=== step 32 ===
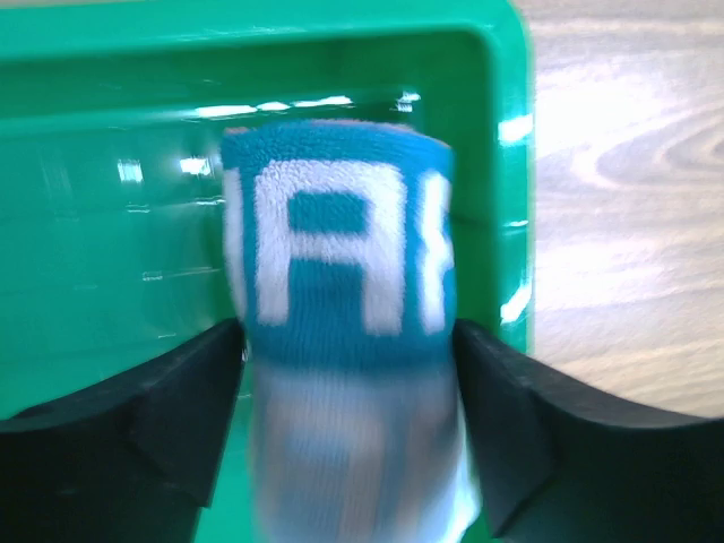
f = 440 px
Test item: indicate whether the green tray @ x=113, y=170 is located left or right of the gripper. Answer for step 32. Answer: Left
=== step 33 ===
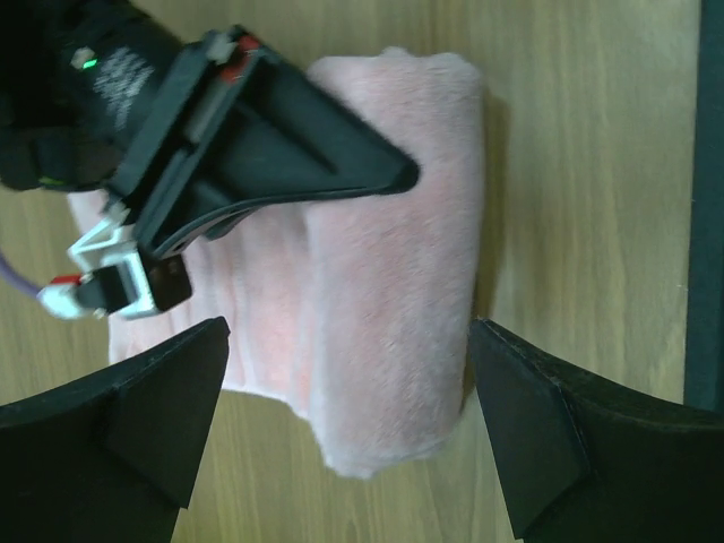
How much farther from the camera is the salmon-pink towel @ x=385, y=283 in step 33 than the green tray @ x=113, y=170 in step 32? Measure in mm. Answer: 35 mm
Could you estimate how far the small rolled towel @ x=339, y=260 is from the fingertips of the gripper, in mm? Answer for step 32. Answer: 45 mm
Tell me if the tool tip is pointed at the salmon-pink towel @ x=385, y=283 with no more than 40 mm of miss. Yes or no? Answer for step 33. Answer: Yes
